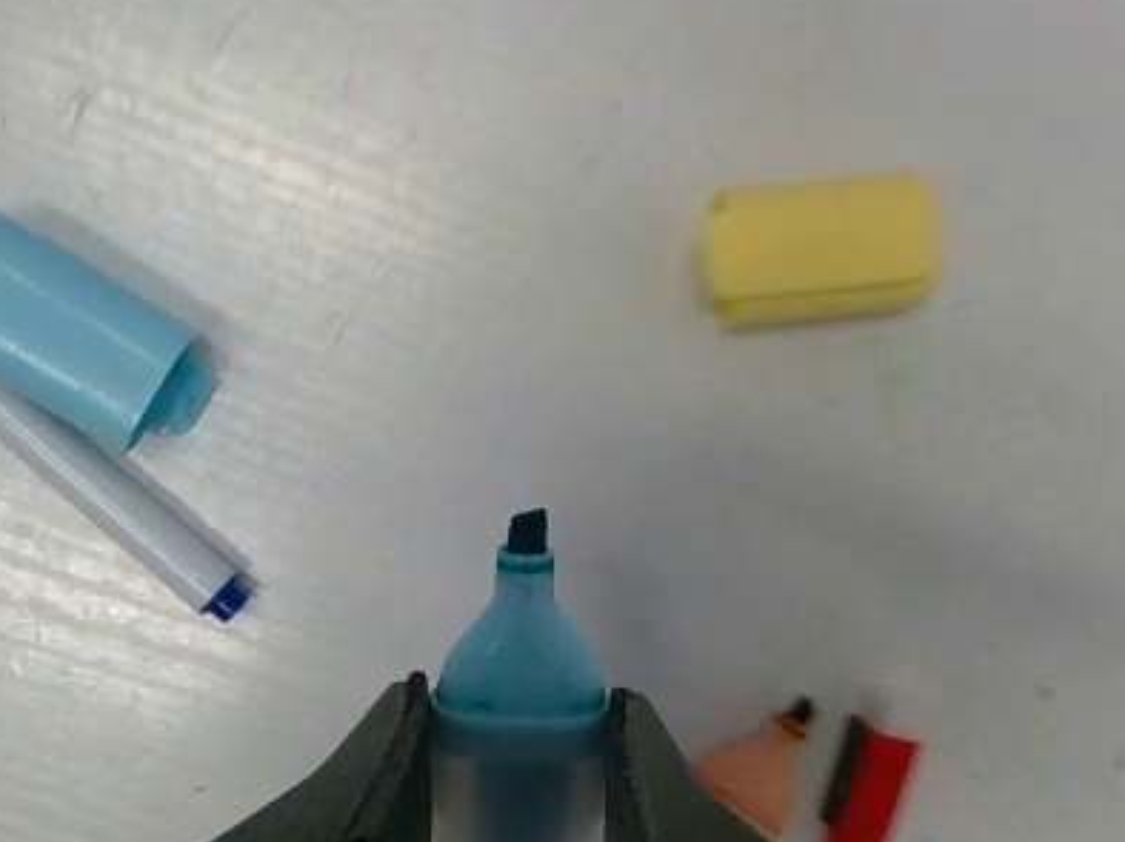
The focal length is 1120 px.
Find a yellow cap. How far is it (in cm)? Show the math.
Location: (795, 252)
Opposite edges: (705, 262), (938, 237)
Span in the image = sqrt((938 - 705)^2 + (262 - 237)^2) = 234 px
True span ≈ 4.2 cm
Distance from the camera = focal length * true span / span in the image = 1120 * 4.2 / 234 = 20.1 cm
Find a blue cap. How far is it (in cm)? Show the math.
Location: (1, 295)
Opposite edges: (28, 398), (103, 276)
Span in the image = sqrt((103 - 28)^2 + (398 - 276)^2) = 143 px
True span ≈ 2.3 cm
Distance from the camera = focal length * true span / span in the image = 1120 * 2.3 / 143 = 18.0 cm
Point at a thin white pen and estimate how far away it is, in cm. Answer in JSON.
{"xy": [172, 552], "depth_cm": 20.0}
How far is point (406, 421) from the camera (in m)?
0.205
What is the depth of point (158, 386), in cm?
18.2
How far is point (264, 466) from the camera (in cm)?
20.4
